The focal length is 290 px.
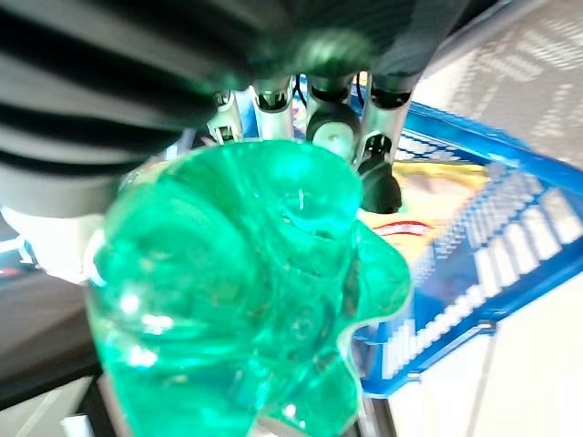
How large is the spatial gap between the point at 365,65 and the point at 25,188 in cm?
9.7

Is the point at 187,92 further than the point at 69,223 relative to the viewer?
No

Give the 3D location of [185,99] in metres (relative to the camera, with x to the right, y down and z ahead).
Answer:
(-0.021, -0.030, 0.065)

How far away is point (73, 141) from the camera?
6.3 centimetres

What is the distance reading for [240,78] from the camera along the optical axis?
0.216ft

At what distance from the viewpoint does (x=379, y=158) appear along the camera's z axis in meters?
0.135

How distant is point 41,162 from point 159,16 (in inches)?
1.94

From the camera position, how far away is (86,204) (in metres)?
0.092

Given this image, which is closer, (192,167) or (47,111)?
(47,111)

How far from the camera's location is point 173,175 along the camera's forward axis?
8.8 centimetres

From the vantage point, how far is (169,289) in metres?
0.081

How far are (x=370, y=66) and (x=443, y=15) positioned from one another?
0.018 m

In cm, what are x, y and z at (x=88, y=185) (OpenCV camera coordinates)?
(-5.4, -1.4, 8.3)

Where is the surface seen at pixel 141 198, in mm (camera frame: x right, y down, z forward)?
(-40, -10, 84)

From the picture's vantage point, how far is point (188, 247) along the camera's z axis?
8.4cm

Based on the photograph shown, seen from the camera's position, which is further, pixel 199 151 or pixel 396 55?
pixel 199 151

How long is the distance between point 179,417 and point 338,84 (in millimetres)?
137

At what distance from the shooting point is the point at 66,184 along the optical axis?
0.081 m

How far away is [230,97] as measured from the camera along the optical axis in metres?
0.136

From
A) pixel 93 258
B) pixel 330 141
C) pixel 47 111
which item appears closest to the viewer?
pixel 47 111

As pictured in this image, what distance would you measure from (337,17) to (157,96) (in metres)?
0.041

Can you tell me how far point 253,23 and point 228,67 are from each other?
0.037 feet

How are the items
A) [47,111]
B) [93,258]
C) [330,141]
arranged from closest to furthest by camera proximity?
1. [47,111]
2. [93,258]
3. [330,141]
